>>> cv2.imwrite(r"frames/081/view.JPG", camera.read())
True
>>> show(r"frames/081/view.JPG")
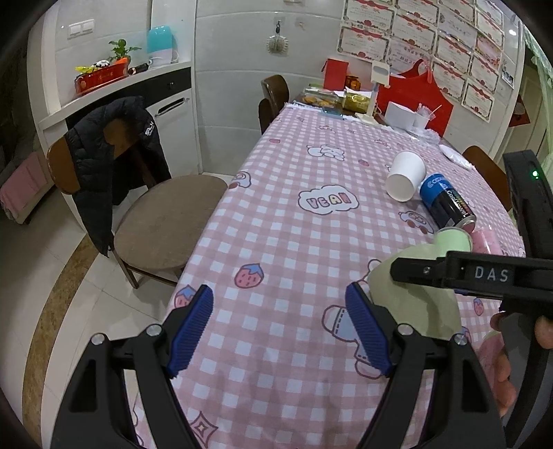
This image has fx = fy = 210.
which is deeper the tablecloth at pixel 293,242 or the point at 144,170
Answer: point at 144,170
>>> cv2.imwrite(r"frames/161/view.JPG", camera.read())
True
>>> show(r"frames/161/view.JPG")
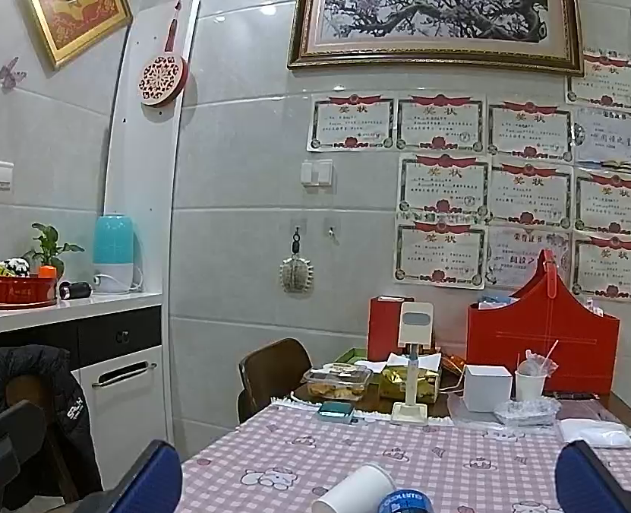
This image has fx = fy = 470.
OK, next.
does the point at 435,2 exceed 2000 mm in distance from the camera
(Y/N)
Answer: N
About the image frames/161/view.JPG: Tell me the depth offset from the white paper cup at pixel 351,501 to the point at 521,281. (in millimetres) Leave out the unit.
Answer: 830
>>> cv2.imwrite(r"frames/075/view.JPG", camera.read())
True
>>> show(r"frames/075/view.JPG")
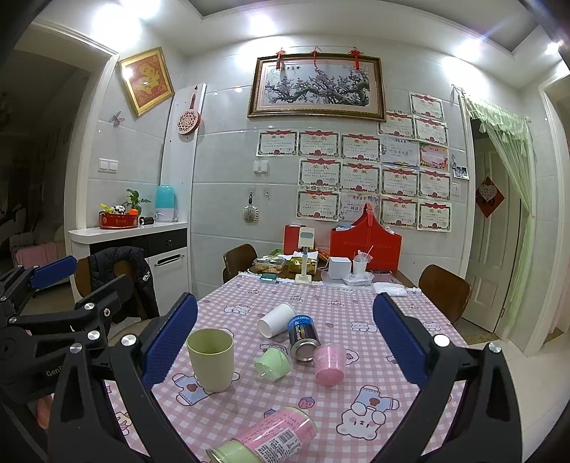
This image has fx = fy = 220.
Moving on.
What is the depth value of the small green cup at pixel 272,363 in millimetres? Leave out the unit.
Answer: 348
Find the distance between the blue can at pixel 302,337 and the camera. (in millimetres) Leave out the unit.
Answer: 420
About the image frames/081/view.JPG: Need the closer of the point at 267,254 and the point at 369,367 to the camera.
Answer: point at 369,367
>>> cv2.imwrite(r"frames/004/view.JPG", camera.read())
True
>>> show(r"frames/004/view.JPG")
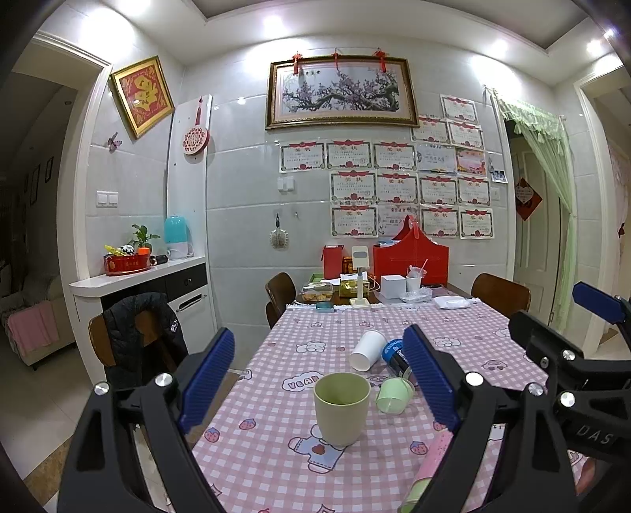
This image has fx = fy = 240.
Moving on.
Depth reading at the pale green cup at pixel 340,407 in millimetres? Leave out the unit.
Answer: 270
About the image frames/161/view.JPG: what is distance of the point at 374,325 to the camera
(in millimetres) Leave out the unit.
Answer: 1309
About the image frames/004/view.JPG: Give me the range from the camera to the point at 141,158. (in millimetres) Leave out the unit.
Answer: 1159
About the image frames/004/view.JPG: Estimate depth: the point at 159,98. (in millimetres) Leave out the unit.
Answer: 1174
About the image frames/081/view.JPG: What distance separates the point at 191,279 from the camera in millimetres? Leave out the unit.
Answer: 197
